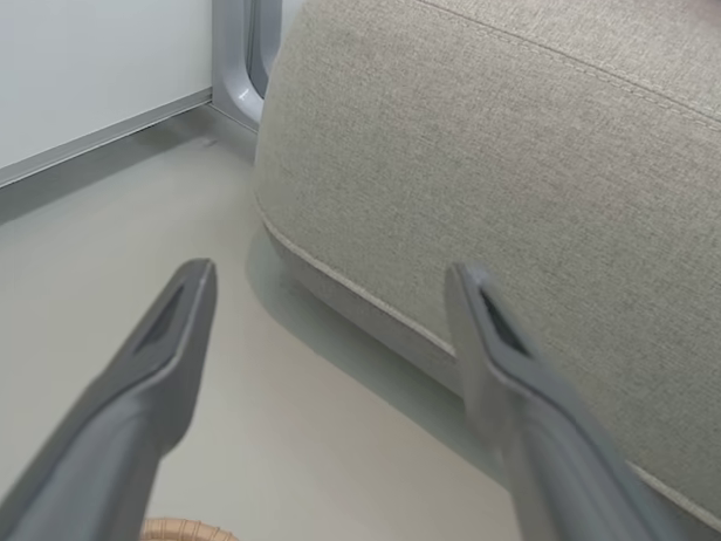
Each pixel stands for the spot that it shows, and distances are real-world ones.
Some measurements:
Question: how far away is the spot at pixel [689, 238] from the spot at pixel [656, 377]
Use a full sentence.
Answer: The spot at pixel [656, 377] and the spot at pixel [689, 238] sit about 8.7cm from each other.

Question: Estimate the real-world distance between the spot at pixel [625, 199] and the spot at pixel [112, 246]. Use a full sentence.
Answer: The Euclidean distance from the spot at pixel [625, 199] to the spot at pixel [112, 246] measures 47.5cm.

Question: How far is it from the spot at pixel [60, 364] over to the spot at pixel [432, 328]? Use a full sentence.
Answer: The spot at pixel [60, 364] and the spot at pixel [432, 328] sit about 31.2cm from each other.

Question: What distance is the spot at pixel [60, 364] from the camera at? Use a full sentence.
Answer: The z-distance from the camera to the spot at pixel [60, 364] is 46.5cm.

